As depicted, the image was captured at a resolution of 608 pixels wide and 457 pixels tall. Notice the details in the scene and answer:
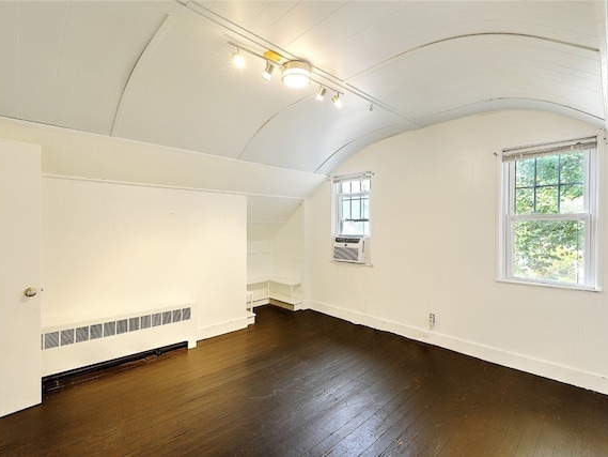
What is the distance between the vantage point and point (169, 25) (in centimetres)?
181

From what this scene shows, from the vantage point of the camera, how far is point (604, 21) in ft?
3.88

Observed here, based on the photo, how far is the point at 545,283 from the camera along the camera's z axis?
2811 millimetres

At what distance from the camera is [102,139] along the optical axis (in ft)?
8.86

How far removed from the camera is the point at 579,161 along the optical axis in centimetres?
266

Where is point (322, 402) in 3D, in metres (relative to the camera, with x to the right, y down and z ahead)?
(0.15, 1.40, 2.42)

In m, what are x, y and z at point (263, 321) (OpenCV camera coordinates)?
(-0.59, 1.38, 4.48)

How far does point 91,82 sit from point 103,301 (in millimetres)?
2143

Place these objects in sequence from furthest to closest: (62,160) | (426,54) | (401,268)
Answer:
(401,268)
(62,160)
(426,54)

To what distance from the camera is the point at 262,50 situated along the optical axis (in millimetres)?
2027

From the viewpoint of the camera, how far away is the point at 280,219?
5218 mm

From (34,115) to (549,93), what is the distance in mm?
3950

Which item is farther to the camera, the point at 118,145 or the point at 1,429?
the point at 118,145

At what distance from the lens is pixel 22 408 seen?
2342mm

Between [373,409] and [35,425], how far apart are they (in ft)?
7.94

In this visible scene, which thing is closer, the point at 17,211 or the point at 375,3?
the point at 375,3

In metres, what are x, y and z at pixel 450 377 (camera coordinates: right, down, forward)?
(1.38, 1.40, 2.79)

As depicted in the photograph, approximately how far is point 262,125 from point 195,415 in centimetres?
260

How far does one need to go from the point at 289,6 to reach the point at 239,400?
2.75m

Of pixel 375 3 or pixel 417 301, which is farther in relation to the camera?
pixel 417 301

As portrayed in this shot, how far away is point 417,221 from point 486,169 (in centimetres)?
94

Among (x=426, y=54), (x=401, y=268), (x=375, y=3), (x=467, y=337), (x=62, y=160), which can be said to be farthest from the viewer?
(x=401, y=268)

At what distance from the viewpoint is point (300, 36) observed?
188 cm
